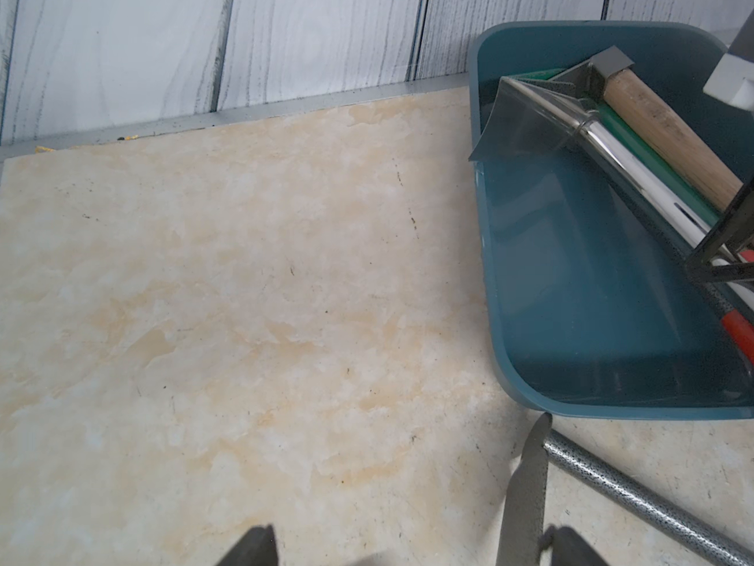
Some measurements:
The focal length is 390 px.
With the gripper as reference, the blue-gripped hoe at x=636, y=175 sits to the right.
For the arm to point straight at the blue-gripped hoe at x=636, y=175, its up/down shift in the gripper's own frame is 45 mm up.
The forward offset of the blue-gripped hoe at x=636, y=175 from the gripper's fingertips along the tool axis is 258 mm.
